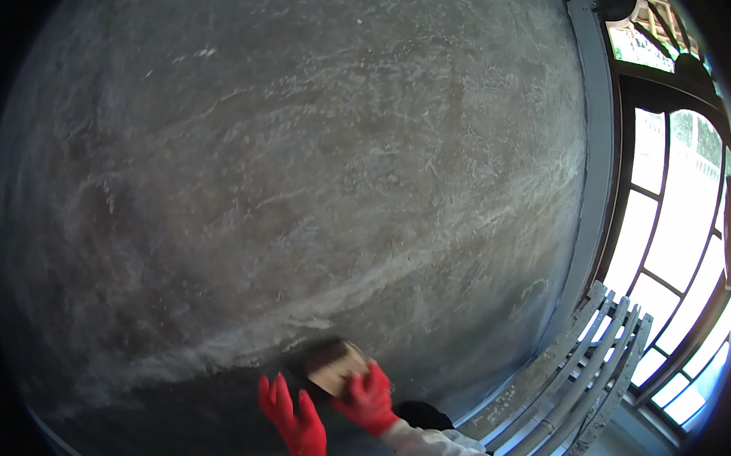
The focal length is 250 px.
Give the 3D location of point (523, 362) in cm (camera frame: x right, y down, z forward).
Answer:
(104.9, 89.1, 121.9)

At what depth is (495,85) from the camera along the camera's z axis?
13.94 inches

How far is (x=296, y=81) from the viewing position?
24.0 centimetres

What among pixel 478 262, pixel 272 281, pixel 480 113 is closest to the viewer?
pixel 272 281

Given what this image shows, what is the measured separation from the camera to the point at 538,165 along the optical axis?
489mm

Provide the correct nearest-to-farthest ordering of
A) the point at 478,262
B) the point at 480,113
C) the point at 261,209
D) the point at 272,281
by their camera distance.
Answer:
the point at 261,209 → the point at 272,281 → the point at 480,113 → the point at 478,262

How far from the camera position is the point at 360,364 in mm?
393

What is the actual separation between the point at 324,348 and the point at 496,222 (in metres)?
0.424

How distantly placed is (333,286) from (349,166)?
0.176 m

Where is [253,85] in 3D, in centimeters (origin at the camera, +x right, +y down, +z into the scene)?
(-12.3, -15.8, 22.0)

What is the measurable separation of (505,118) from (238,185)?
0.467 m

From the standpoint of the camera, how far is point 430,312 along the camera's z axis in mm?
490

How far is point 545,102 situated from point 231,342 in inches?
32.39

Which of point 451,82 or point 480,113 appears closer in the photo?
point 451,82

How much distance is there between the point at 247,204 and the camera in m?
0.269

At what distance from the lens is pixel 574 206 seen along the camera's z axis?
2.285ft

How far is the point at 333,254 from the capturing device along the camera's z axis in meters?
0.345

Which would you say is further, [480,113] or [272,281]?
[480,113]

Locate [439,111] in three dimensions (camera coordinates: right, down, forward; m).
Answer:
(0.110, -0.175, 0.331)

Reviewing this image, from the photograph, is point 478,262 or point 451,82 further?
point 478,262

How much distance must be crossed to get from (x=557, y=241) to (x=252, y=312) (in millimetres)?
938

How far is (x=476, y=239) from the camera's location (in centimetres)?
46.7

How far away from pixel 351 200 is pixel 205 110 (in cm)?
21.6
